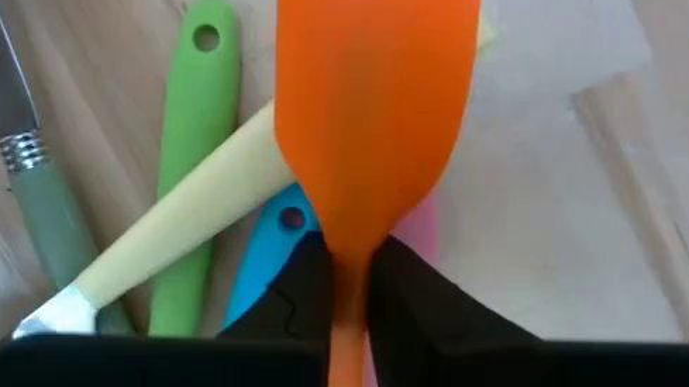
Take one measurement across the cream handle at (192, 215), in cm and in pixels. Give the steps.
Real span ≈ 1.4 cm
Edges: (171, 192), (210, 235)
Apparent span = √((210 − 171)² + (235 − 192)²) = 58 px
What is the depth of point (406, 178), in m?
0.083
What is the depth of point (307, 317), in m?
0.063
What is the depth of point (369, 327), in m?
0.091
